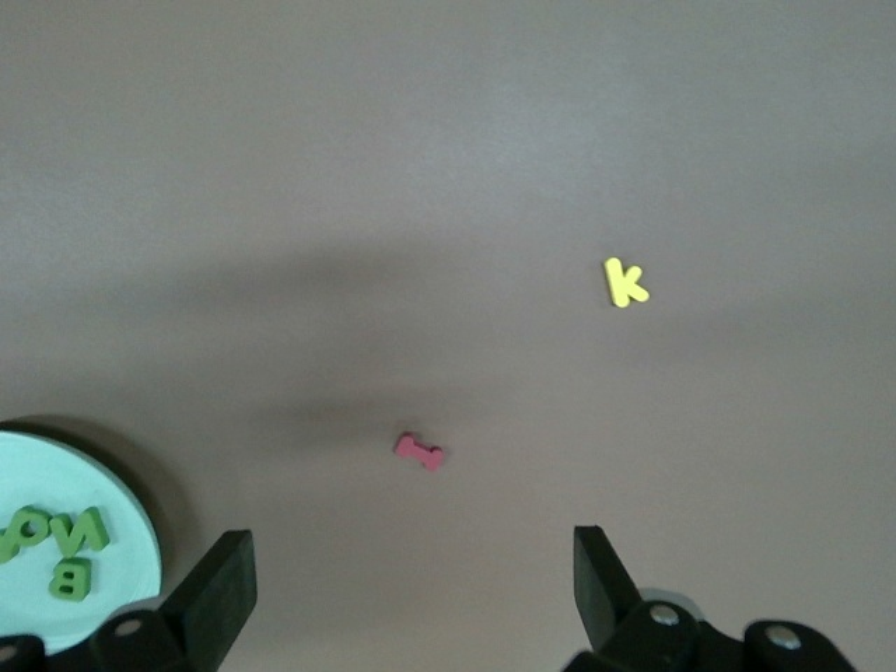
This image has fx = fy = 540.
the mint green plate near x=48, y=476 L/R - left
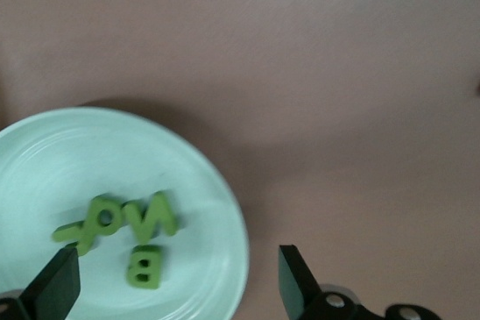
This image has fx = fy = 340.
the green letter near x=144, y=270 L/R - left
